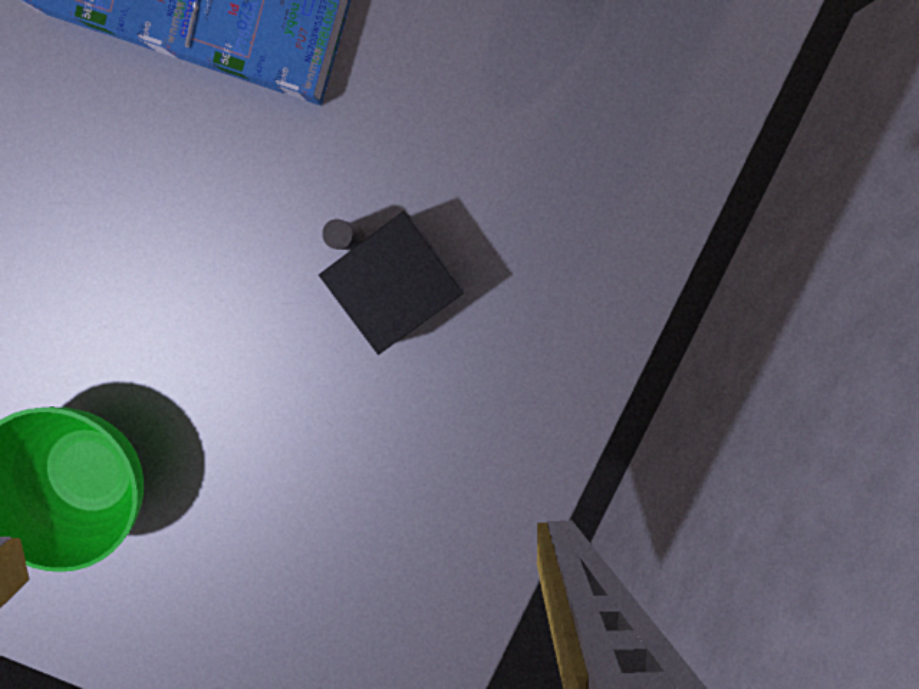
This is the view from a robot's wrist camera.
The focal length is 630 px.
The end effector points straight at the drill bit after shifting 13.2 centimetres left and 15.3 centimetres up.
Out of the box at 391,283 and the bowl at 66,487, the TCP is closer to the box.
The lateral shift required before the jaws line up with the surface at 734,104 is 22.0 centimetres right.
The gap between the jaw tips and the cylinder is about 30.4 centimetres.
